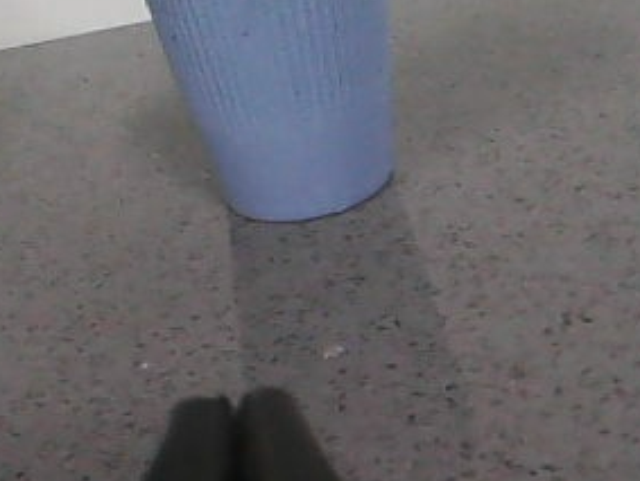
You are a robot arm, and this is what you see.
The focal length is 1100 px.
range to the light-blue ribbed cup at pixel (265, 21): 12 in.
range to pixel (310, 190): 13 in.
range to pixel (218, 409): 4 in.
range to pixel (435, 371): 10 in.
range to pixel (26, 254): 14 in.
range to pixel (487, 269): 12 in.
